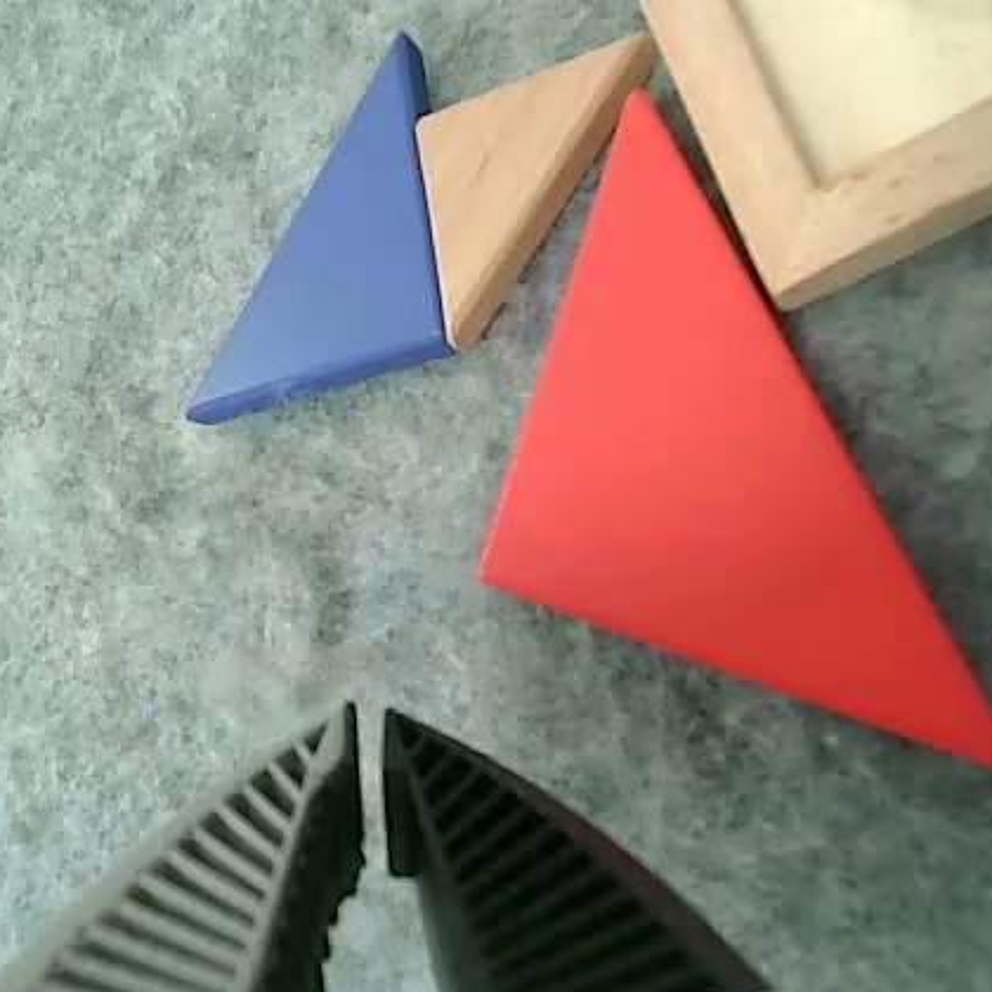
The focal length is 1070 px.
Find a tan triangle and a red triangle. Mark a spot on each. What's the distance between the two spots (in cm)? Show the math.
Tan triangle: at (504, 154), depth ≈ 13.1 cm
Red triangle: at (688, 508), depth ≈ 11.9 cm
Gap across the image ≈ 4.8 cm
Depth gap = 13.1 - 11.9 = 1.2 cm
Straight-line distance = √(gap across the image² + depth gap²) = √(4.8² + 1.2²) = 4.9 cm
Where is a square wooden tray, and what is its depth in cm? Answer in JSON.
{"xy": [868, 128], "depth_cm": 11.6}
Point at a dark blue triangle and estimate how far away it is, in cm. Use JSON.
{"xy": [343, 308], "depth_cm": 13.8}
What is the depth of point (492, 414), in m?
0.14
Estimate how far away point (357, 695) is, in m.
0.14
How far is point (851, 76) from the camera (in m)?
0.12
